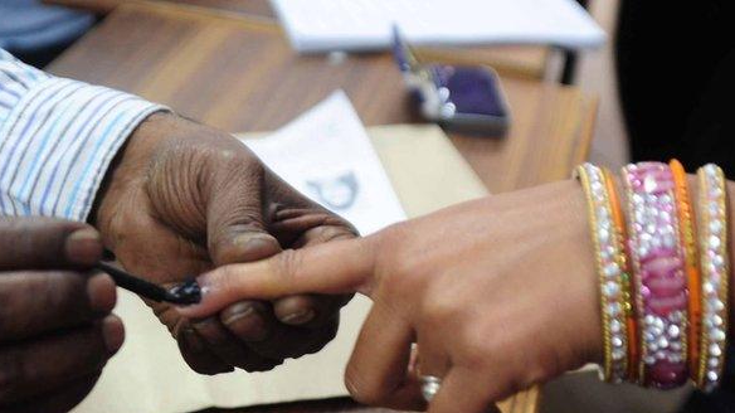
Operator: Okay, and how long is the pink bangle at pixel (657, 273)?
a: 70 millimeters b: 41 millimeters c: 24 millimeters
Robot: a
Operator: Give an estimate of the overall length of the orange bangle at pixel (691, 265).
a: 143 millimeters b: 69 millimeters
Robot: b
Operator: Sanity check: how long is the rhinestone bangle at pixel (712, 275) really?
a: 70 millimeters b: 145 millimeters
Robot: a
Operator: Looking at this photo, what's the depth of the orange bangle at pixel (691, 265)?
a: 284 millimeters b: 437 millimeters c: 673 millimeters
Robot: b
